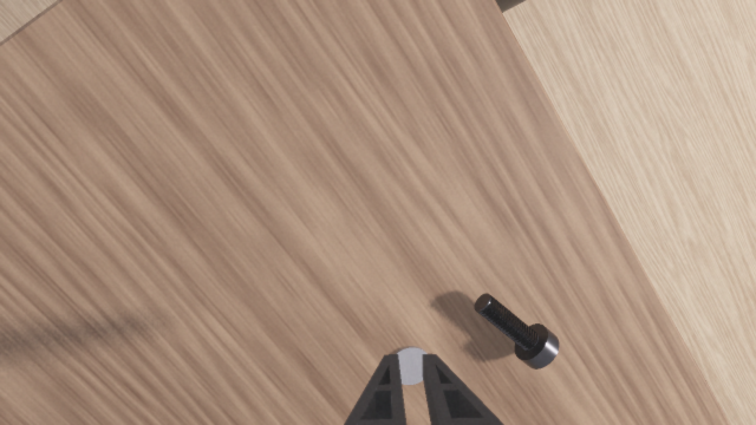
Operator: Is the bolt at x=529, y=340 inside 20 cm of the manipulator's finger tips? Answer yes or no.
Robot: yes
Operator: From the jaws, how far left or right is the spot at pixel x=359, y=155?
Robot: left: 1.7 cm
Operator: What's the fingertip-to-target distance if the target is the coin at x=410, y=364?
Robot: approx. 7.5 cm
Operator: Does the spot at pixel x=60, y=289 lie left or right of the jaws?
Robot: left
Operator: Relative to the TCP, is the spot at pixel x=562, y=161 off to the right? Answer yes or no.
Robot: yes
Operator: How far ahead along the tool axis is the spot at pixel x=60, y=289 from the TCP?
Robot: approx. 4.9 cm
